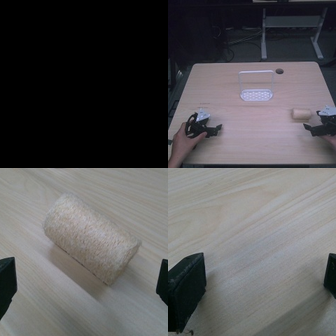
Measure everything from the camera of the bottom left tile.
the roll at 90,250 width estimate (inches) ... 1.7
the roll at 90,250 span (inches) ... 3.0
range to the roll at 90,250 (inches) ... 4.8
